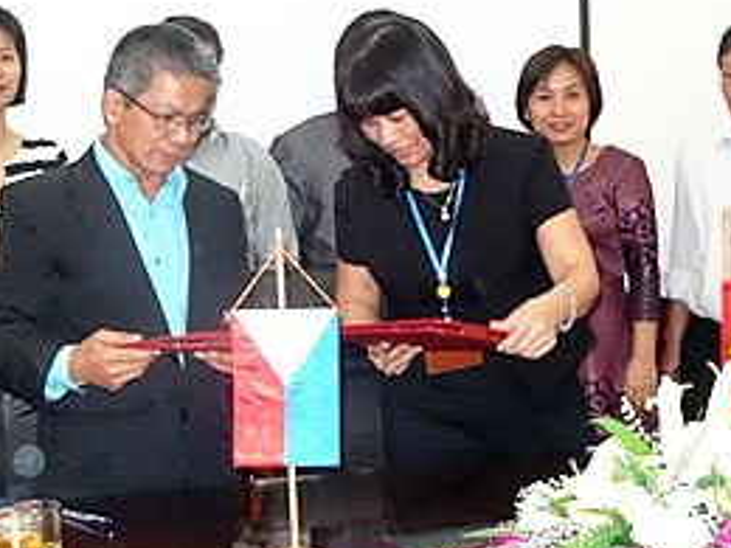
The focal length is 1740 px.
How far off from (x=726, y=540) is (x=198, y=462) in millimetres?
1395

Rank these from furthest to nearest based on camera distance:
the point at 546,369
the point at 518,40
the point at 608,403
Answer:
the point at 518,40
the point at 608,403
the point at 546,369

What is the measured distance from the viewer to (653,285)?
14.3 ft

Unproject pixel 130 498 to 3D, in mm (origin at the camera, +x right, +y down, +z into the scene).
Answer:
(-393, 378, 2906)

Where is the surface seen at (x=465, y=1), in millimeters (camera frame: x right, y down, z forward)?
(308, -856, 5580)

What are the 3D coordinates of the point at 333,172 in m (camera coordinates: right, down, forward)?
(-0.09, -0.26, 4.56)

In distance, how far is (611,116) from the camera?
5.86 metres

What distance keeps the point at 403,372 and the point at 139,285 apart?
1.72ft

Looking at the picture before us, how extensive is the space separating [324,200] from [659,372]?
1.02 metres

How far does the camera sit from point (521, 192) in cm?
315

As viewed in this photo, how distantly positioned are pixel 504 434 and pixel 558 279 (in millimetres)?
296

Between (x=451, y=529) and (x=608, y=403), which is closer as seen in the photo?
(x=451, y=529)

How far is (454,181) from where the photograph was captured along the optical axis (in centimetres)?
315

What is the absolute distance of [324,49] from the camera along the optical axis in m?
5.36

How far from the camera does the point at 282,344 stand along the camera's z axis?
7.58 feet

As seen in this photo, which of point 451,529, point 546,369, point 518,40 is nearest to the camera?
point 451,529

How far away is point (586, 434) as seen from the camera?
3302 millimetres

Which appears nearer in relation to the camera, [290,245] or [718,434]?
[718,434]

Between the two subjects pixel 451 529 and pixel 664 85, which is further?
pixel 664 85

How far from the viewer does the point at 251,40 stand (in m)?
5.27

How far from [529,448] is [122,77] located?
1005 mm

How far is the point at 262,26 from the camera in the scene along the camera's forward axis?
5.29 metres

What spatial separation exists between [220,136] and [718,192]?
4.54 ft
